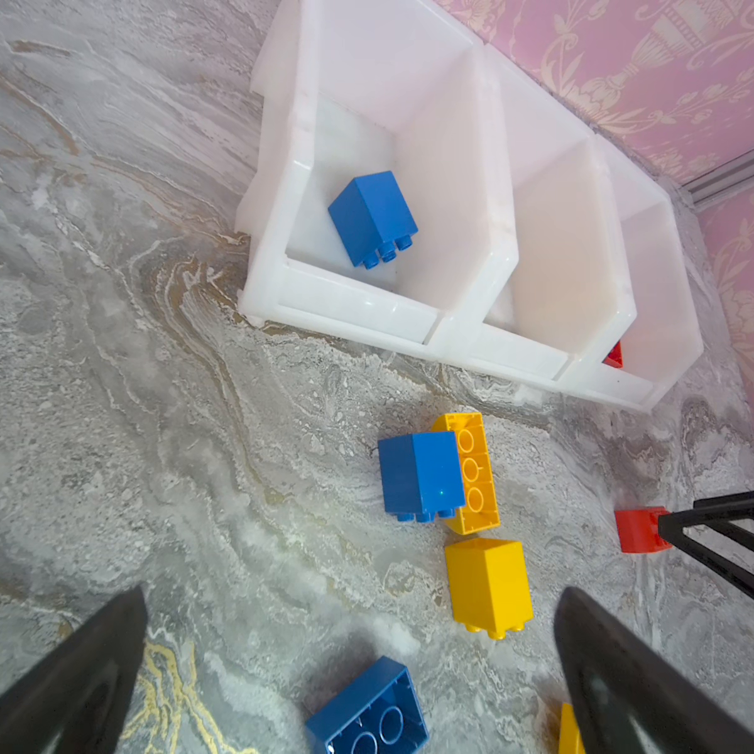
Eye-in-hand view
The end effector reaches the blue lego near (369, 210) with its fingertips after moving 0.01 m to the right, 0.06 m up and 0.19 m forward.
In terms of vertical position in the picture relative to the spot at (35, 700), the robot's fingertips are further up.
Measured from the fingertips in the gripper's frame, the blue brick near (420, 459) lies 0.04 m to the right, 0.05 m down and 0.11 m forward.
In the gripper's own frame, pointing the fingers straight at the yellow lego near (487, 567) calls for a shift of 0.07 m to the right and 0.10 m down.
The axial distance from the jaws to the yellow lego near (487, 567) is 0.10 m.
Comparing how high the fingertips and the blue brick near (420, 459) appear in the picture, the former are lower.
